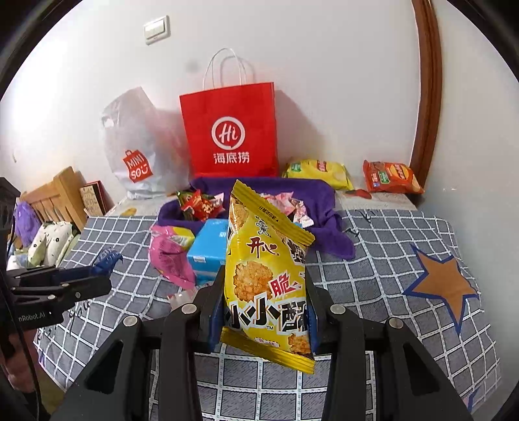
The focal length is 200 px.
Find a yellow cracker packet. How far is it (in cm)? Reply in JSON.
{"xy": [265, 288], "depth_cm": 8.4}
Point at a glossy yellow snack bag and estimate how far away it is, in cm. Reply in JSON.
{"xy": [334, 173], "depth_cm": 50.1}
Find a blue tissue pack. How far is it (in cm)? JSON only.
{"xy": [206, 255], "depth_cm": 25.4}
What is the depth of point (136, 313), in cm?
22.3
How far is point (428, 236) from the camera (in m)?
0.32
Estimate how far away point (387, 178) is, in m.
0.48
